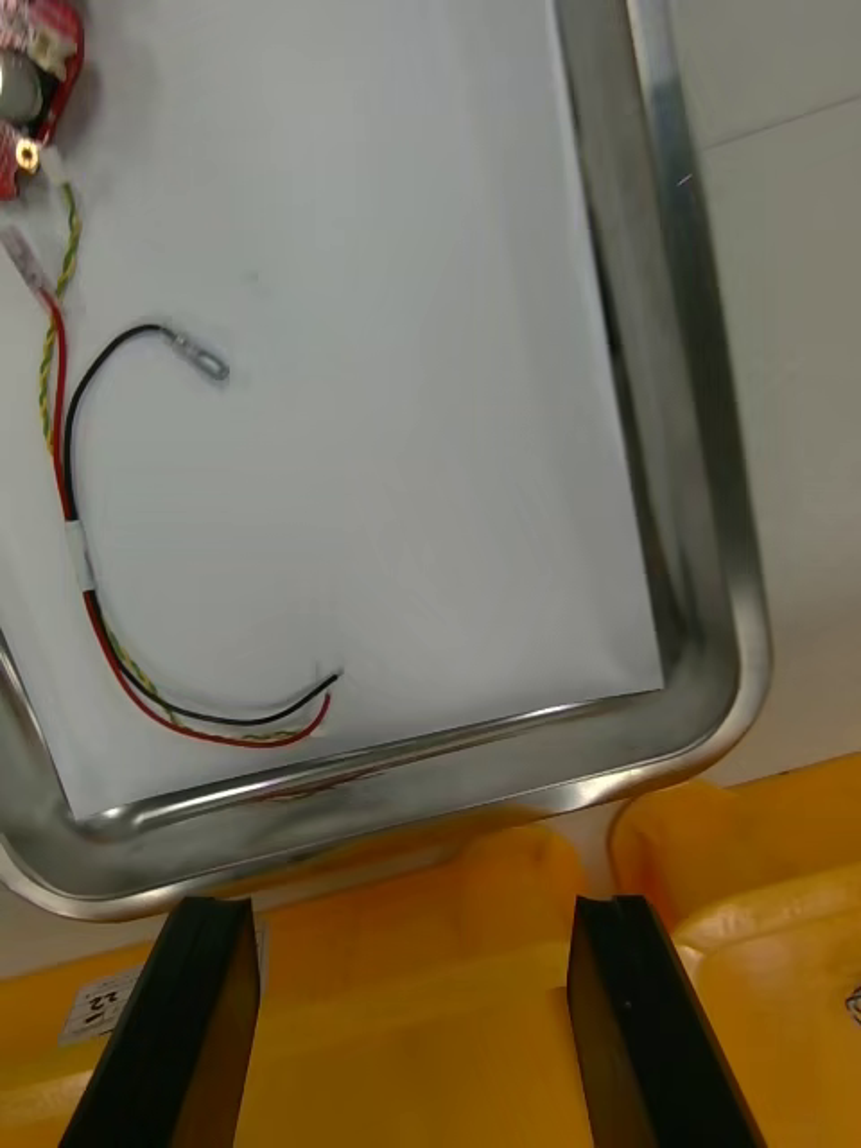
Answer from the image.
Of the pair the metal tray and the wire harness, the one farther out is the wire harness.
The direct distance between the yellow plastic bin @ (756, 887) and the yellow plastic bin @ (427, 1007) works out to 4 inches.
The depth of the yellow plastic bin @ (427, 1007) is 8 inches.
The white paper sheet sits 9 inches from the camera.
